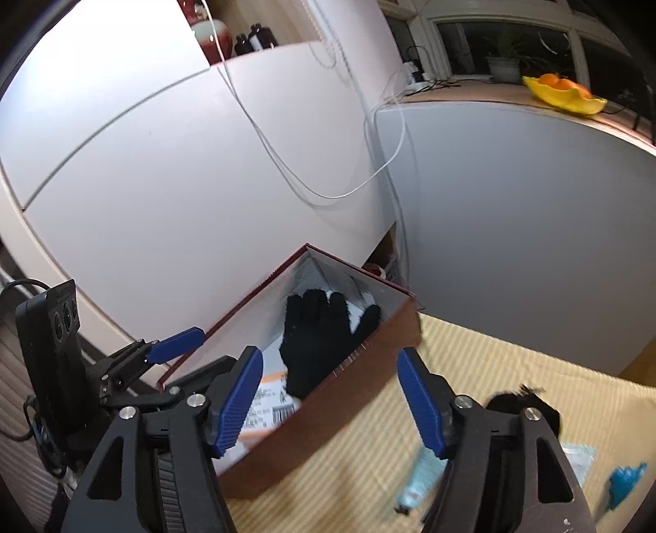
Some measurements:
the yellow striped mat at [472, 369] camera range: 246 millimeters
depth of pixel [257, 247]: 376 millimeters
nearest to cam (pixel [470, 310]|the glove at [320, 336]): the glove at [320, 336]
